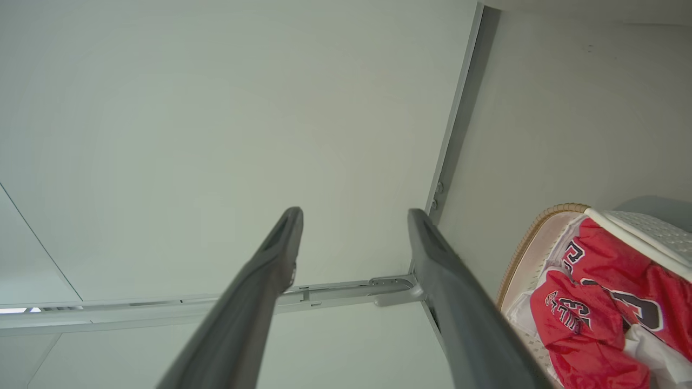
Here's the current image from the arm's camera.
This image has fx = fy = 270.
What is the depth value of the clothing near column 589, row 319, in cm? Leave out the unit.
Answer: 28.9
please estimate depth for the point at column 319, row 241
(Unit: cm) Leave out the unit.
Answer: 88.8
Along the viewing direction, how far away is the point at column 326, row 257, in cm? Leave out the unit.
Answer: 93.1
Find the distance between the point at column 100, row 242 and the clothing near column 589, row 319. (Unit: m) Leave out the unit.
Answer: 1.092
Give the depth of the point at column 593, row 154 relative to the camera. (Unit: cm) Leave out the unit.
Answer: 43.1
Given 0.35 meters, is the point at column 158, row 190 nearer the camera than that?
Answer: no
